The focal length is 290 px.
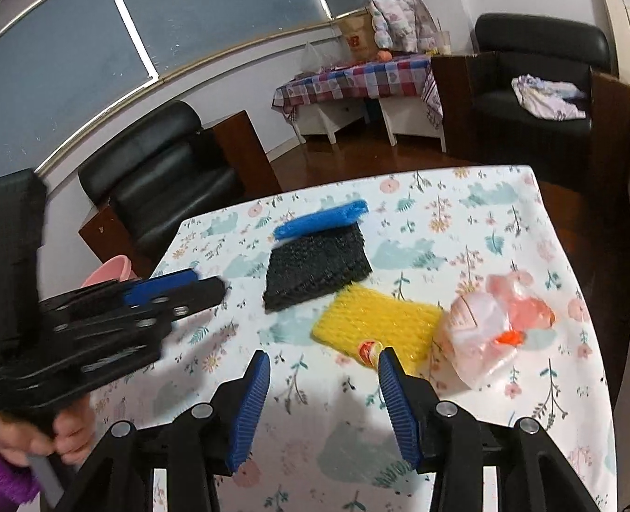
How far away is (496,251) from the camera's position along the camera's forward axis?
8.15 inches

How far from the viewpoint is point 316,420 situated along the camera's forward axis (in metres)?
0.161

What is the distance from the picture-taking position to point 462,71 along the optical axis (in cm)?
91.2

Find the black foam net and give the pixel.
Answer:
[316,271]

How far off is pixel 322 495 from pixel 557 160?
127.1cm

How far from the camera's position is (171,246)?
42.3 cm

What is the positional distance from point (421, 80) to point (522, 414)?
1.453 metres

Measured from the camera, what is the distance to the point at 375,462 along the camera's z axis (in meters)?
0.128

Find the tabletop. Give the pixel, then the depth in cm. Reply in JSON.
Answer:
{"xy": [490, 228], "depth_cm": 22.7}

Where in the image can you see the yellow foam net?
(377, 329)

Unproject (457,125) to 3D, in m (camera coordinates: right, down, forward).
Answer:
(0.656, -0.629, 1.131)

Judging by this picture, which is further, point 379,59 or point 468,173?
point 379,59

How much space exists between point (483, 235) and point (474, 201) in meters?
0.055

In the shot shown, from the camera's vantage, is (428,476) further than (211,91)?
No

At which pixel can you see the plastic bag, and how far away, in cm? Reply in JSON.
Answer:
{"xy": [495, 329], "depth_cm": 12.2}

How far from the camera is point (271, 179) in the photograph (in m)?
1.369

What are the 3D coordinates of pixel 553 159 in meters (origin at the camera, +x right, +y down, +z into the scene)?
(0.932, -0.415, 0.795)

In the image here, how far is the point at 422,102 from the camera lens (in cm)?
125.0

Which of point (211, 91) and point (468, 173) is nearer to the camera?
point (468, 173)

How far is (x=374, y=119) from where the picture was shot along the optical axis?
2.094 m

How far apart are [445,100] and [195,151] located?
131.8 cm

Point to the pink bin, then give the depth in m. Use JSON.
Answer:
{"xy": [111, 268], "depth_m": 0.436}
